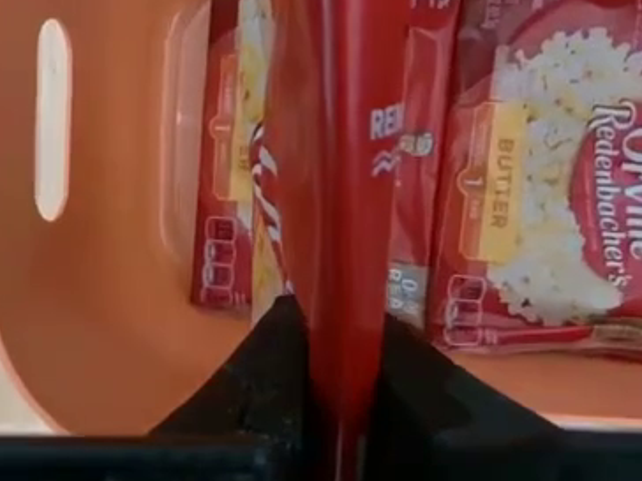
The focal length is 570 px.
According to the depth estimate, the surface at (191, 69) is 23.3 cm from the camera.
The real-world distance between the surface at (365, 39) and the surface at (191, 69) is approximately 18.9 cm.
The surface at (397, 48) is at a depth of 6.3 cm.
